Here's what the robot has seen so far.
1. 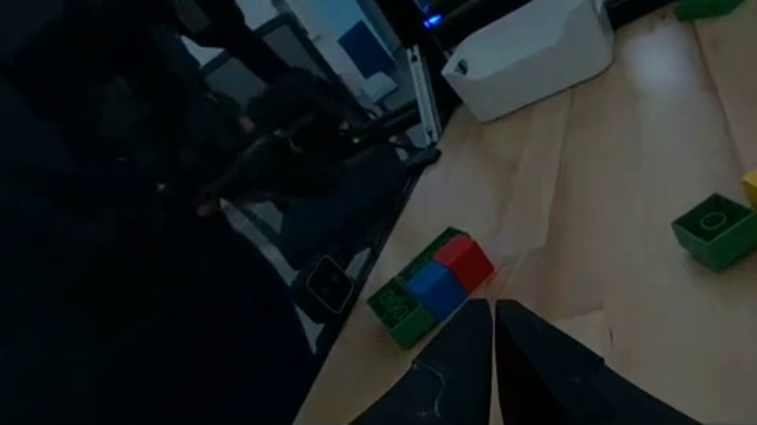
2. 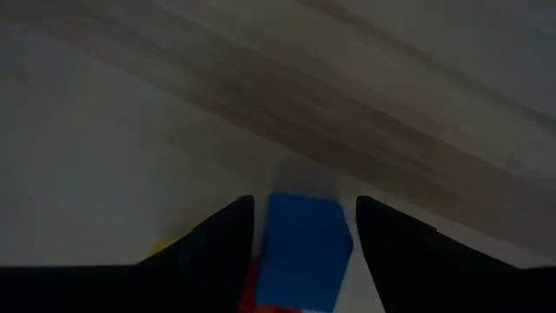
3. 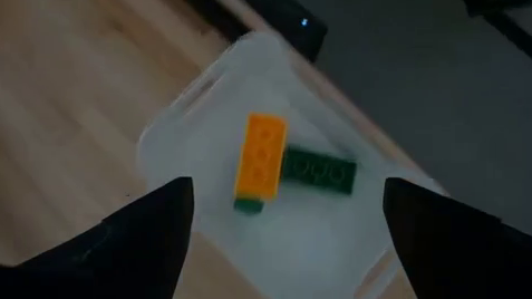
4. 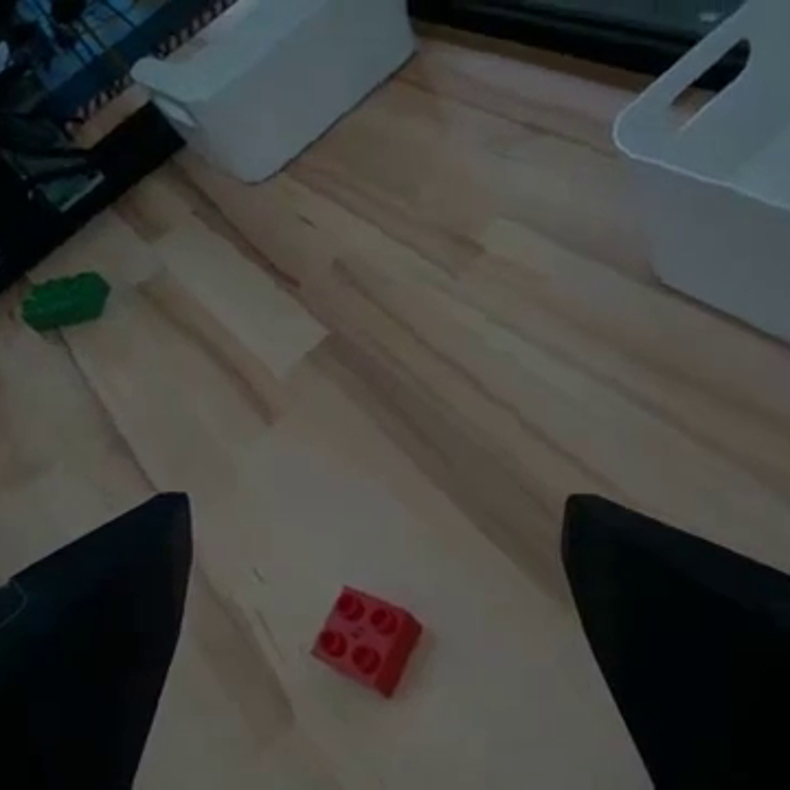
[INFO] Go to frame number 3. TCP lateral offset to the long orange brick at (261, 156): Left: 0.009 m
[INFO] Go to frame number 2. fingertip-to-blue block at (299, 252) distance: 0.021 m
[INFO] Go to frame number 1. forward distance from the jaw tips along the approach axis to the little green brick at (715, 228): 0.161 m
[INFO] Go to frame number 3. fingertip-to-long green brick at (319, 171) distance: 0.211 m
